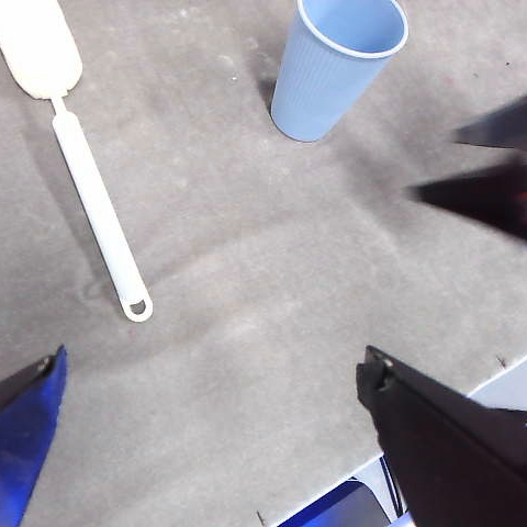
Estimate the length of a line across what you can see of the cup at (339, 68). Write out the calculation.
Actual size ≈ 7.3 cm
Edges: (282, 53), (375, 78)
Apparent size = sqrt((375 - 282)^2 + (78 - 53)^2) = 96 px
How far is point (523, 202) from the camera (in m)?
0.243
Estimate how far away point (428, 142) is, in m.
0.464
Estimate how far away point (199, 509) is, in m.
0.293
